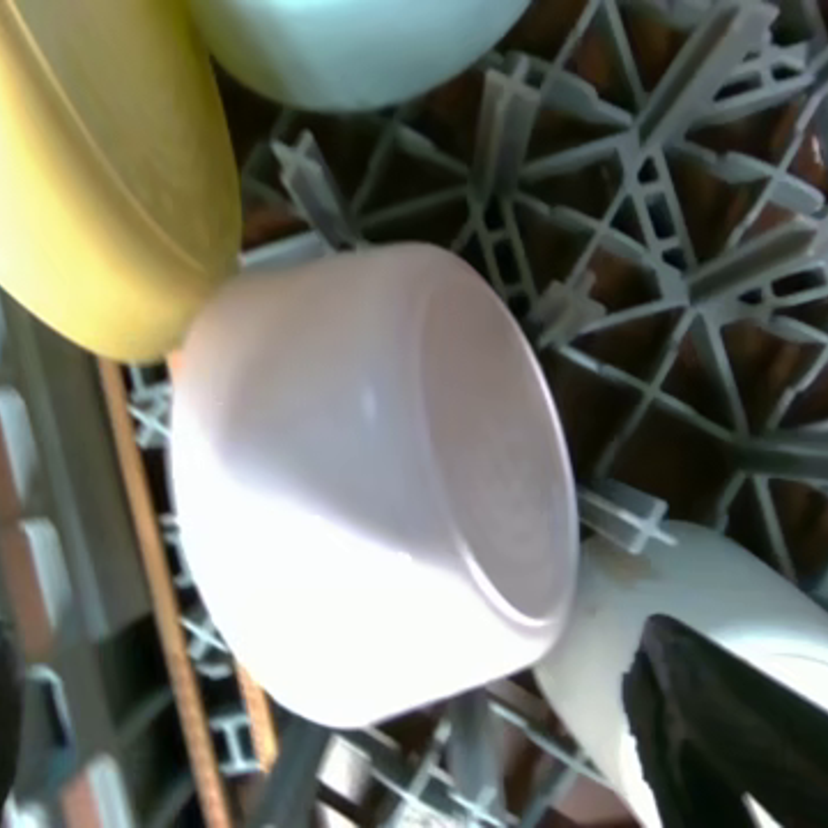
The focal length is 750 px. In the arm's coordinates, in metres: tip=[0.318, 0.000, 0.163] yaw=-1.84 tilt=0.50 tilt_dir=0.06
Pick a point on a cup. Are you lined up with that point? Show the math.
Cup: at (700, 583)
Where the gripper would land: (355, 608)
Offset right in the picture: about 0.074 m
Offset up in the picture: about 0.000 m
Picture right, in the arm's axes = (cos(yaw), sin(yaw)) = (cos(-1.84), sin(-1.84)) = (-0.266, -0.964)
Picture up, in the arm's axes = (-sin(yaw), cos(yaw)) = (0.964, -0.266)
Move = offset right * picture right + offset up * picture up = 0.074 * (-0.266, -0.964) + 0.000 * (0.964, -0.266) = (-0.020, -0.071) m
New position = tip + move = (0.318, 0.000) + (-0.020, -0.071) = (0.298, -0.071) m
Distance to move = sqrt((-0.020)^2 + (-0.071)^2) = 0.074 m
Lined up (within 0.02 m)? 0.074 >= 0.02, so no
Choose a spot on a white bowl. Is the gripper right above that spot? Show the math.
White bowl: at (373, 486)
Where the gripper would land: (355, 608)
Offset right in the picture: about 0.003 m
Offset up in the picture: about 0.023 m
Picture right, in the arm's axes = (cos(yaw), sin(yaw)) = (cos(-1.84), sin(-1.84)) = (-0.266, -0.964)
Picture up, in the arm's axes = (-sin(yaw), cos(yaw)) = (0.964, -0.266)
Move = offset right * picture right + offset up * picture up = 0.003 * (-0.266, -0.964) + 0.023 * (0.964, -0.266) = (0.021, -0.009) m
New position = tip + move = (0.318, 0.000) + (0.021, -0.009) = (0.339, -0.009) m
Distance to move = sqrt(0.021^2 + (-0.009)^2) = 0.023 m
Lined up (within 0.02 m)? 0.023 >= 0.02, so no
